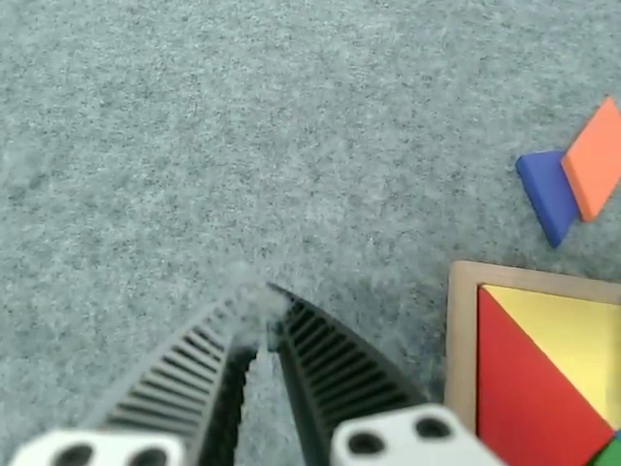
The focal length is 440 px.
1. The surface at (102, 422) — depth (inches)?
3.1in
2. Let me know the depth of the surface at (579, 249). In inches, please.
7.7in
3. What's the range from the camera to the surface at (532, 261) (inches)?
7.6in
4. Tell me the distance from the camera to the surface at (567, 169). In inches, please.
8.0in
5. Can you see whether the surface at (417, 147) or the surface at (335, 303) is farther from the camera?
The surface at (417, 147)
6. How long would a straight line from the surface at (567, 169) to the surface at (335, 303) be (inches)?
4.9in
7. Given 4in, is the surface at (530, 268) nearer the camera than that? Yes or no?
No
